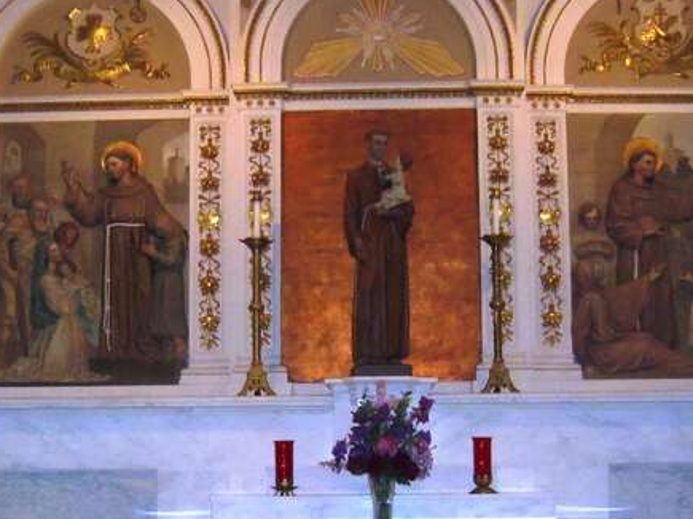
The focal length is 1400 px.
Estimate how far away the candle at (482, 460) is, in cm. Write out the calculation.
Edge pixels: (482, 435), (483, 477)
Actual size ≈ 20.9 cm
Apparent size = √((483 − 482)² + (477 − 435)²) = 42 px
Distance = focal length × actual size ÷ apparent size = 1400 × 20.9 ÷ 42 = 696.7 cm
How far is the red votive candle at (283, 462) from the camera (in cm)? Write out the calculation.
Edge pixels: (284, 439), (284, 490)
Actual size ≈ 25.6 cm
Apparent size = 490 − 439 = 51 px
Distance = focal length × actual size ÷ apparent size = 1400 × 25.6 ÷ 51 = 702.7 cm
